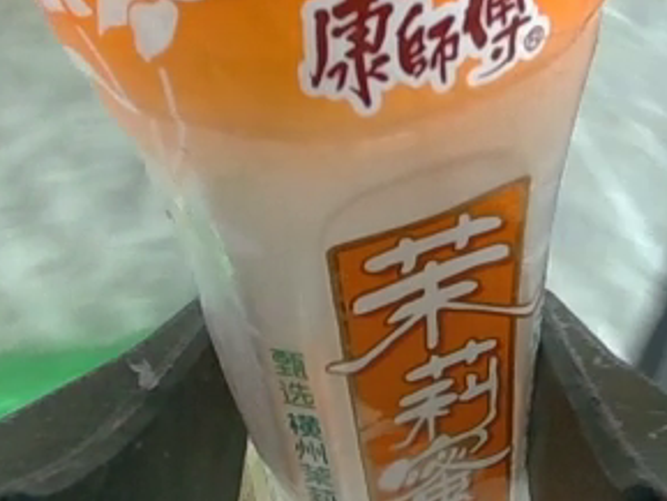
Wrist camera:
The distance from the camera to the point at (506, 248) comes out to 0.09 m.
The direct distance between the point at (638, 275) and the point at (132, 389) works out to 0.34 m.
In this image, the depth of the point at (441, 495) is roughly 0.12 m.
The distance between the lens and the point at (252, 151) is 0.08 m.
Seen from the camera, of the point at (275, 1) and the point at (132, 389) the further one is the point at (132, 389).
The point at (638, 275) sits 0.40 m from the camera.
Seen from the camera, the point at (248, 405) lies at a depth of 0.12 m.
